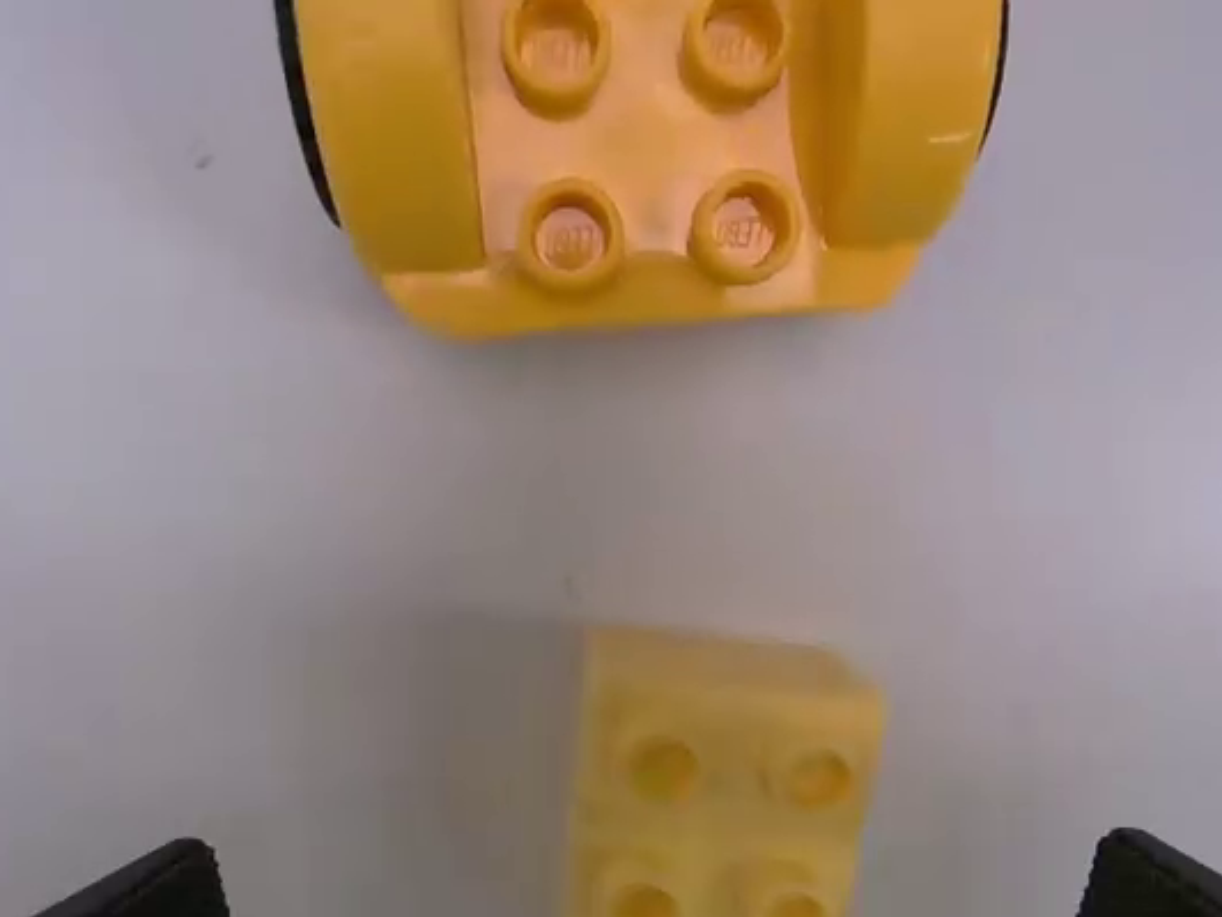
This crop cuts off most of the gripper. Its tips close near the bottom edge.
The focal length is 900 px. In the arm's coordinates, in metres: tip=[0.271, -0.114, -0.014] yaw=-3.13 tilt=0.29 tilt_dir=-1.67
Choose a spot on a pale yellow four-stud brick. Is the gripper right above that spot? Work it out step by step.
Pale yellow four-stud brick: pixel (715, 821)
Going straight down, the gripper lands at: (658, 884)
Gap right in the image ≈ 0.006 m
Gap up in the image ≈ 0.006 m
Image right, in the arm's axes = (cos(yaw), sin(yaw)) = (cos(-3.13), sin(-3.13)) = (-1.000, -0.012)
Image up, in the arm's axes = (-sin(yaw), cos(yaw)) = (0.012, -1.000)
Move = gap right × image right + gap up × image up = 0.006 × (-1.000, -0.012) + 0.006 × (0.012, -1.000) = (-0.006, -0.006) m
Target = tip + move = (0.271, -0.114) + (-0.006, -0.006) = (0.265, -0.120) m
Distance to move = √((-0.006)² + (-0.006)²) = 0.008 m
Lined up (within 0.02 m)? 0.008 < 0.02, so yes
